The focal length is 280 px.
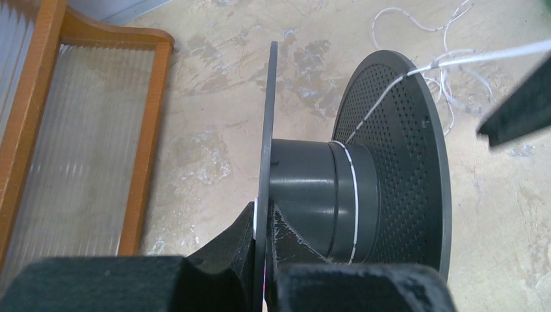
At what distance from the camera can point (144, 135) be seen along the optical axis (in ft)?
1.224

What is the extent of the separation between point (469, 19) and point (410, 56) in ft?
0.373

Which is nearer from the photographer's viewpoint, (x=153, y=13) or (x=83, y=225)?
(x=83, y=225)

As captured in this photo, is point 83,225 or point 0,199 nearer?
point 0,199

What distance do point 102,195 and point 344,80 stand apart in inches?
14.84

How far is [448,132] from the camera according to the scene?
0.388 metres

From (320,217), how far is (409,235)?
0.156 feet

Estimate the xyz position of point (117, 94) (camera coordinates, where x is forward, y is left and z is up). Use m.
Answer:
(0.409, 0.240, 0.094)

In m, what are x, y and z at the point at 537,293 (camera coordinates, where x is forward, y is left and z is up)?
(0.346, -0.322, -0.168)

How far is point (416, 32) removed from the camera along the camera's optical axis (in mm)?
418

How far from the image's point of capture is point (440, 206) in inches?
4.00

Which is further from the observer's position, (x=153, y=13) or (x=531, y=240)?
(x=153, y=13)

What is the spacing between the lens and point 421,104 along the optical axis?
0.393ft

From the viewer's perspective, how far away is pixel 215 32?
1.396 ft

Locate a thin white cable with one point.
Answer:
(355, 188)

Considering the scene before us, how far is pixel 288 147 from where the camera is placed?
168 millimetres

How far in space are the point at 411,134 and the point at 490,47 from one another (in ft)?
1.354

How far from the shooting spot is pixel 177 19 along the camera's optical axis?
0.432 m
